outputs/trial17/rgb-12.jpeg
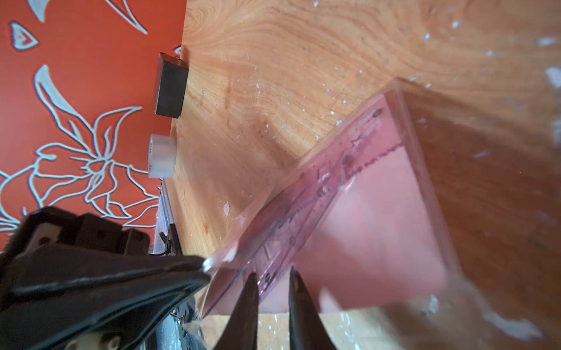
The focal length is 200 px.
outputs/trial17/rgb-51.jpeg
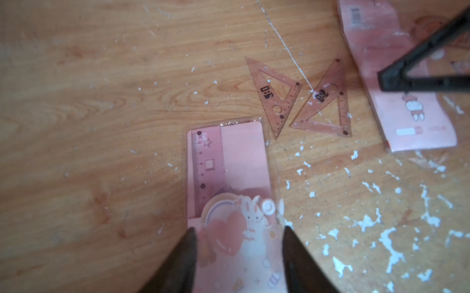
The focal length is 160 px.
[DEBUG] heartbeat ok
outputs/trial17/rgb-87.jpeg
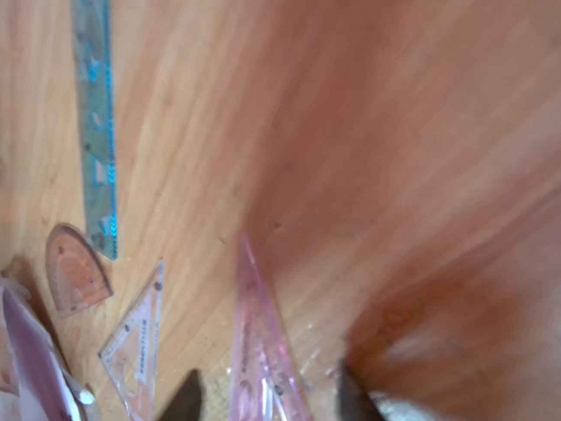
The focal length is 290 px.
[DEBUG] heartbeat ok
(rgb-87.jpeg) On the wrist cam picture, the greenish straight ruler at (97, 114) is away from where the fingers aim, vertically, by 7 centimeters up.
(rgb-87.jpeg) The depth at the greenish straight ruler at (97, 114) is 15 centimeters.
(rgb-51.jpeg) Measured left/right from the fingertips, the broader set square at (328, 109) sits 10 centimeters right.
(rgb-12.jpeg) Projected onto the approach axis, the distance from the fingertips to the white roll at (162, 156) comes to 33 centimeters.
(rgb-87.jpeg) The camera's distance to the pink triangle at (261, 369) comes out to 12 centimeters.
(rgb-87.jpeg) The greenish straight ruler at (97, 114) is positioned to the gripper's left.
